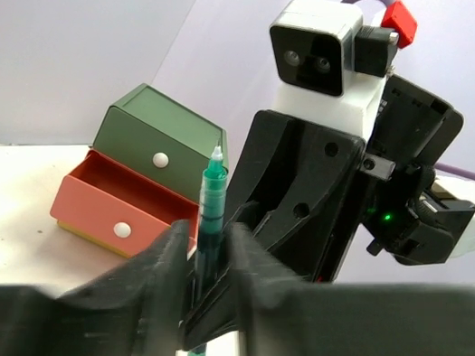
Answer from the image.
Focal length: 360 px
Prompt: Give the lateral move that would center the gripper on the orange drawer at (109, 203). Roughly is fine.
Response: Close to 14 cm to the left.

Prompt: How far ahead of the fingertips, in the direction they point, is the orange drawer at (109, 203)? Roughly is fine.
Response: It's 18 cm.

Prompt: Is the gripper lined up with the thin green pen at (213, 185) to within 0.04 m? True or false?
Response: True.

